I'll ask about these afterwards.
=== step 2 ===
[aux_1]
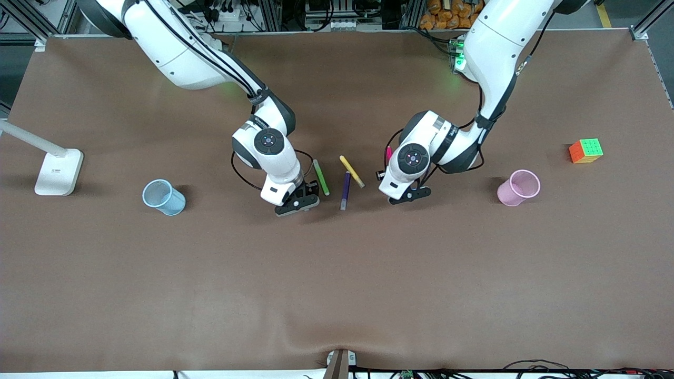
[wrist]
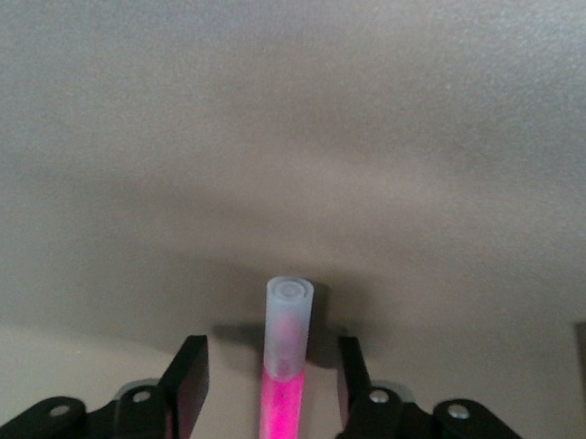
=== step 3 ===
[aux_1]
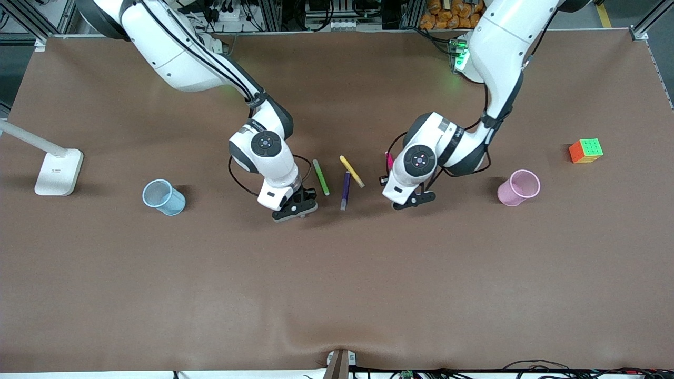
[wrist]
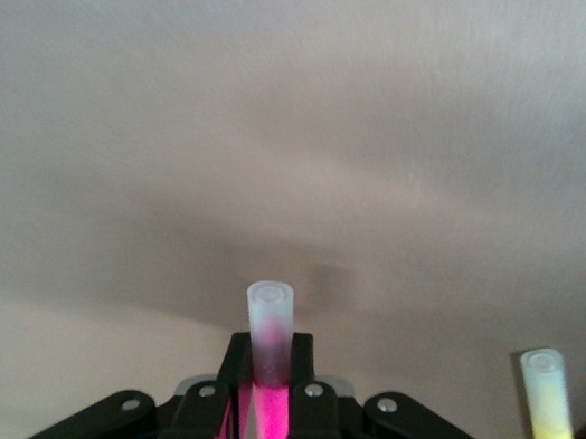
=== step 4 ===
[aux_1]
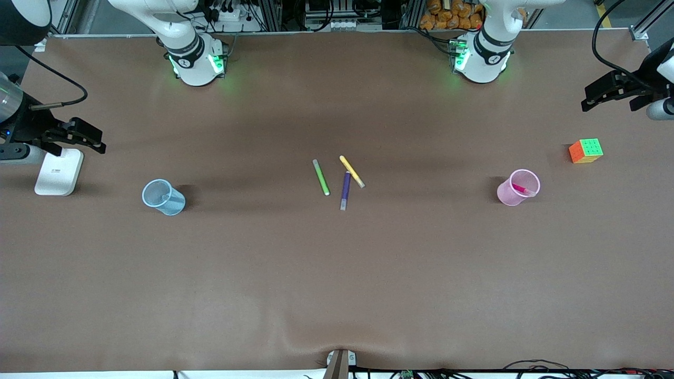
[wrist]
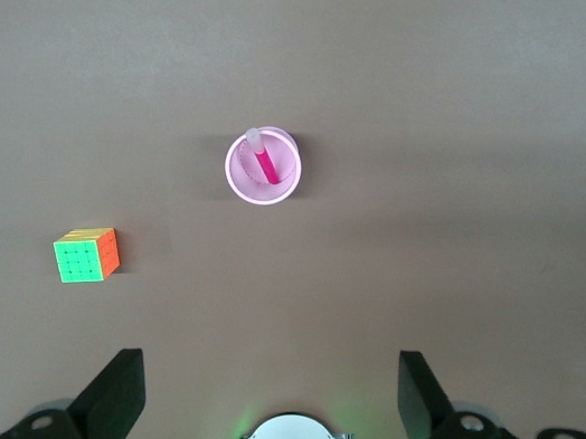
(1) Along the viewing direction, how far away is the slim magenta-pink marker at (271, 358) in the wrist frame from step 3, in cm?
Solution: 14.3 cm or so.
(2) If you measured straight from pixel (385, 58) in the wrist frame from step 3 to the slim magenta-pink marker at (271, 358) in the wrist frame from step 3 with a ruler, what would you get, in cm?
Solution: Roughly 10.2 cm in a straight line.
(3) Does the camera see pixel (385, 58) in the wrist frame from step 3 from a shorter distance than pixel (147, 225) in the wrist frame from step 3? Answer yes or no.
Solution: yes
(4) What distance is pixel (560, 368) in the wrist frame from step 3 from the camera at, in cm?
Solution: Approximately 16.8 cm.
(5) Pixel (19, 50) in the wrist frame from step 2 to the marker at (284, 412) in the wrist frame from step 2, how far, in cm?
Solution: I get 14.3 cm.
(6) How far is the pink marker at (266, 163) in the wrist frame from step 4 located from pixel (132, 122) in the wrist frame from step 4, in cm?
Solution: Close to 20.3 cm.
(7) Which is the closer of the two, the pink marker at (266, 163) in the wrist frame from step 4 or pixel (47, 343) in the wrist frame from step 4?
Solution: The pink marker at (266, 163) in the wrist frame from step 4, it seems.
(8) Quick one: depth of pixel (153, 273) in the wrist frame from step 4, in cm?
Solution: Looks like 65.5 cm.
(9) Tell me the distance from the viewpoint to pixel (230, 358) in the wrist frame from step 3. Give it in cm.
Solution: 14.3 cm.
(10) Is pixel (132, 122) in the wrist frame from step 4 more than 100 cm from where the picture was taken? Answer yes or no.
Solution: no
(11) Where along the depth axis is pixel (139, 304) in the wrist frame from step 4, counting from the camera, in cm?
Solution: 67.0 cm from the camera.
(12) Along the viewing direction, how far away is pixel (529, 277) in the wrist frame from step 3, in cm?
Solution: Around 15.7 cm.
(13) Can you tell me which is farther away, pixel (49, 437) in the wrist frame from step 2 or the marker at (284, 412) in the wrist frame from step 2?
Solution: The marker at (284, 412) in the wrist frame from step 2.
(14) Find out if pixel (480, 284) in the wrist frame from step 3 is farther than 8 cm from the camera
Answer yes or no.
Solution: yes
